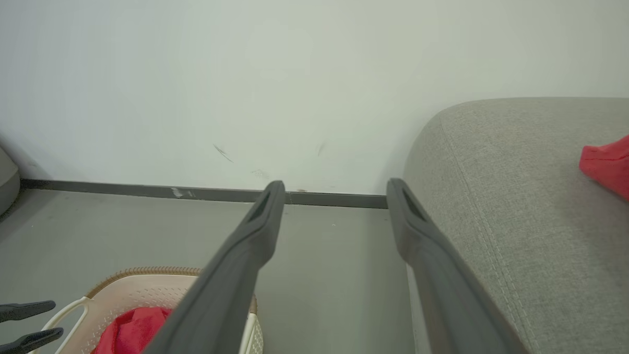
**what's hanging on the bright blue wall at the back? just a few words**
the wall's white, with nothing hanging

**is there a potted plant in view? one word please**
no

**Judging by depth only, is the spot at <470, 208> nearer to the viewer than the spot at <531, 82>?**
Yep.

**Need to know if the spot at <605, 256> is further from the camera than the spot at <270, 59>.**
Nope.

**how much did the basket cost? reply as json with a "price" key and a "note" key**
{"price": null, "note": "can't tell the price from the photo"}

**Estimate depth: the spot at <161, 128>. Report lengths in mm. A rough figure will do. Answer in a sentence.**
Along the camera's viewing axis, the spot at <161, 128> is 637 millimeters out.

**Tell me how far into the scene the white wall at pixel <248, 70> sits, measured from the camera. Report lengths in mm. A rough figure will do. Answer in a sentence.**
Looking through the camera, the white wall at pixel <248, 70> is about 498 millimeters away.

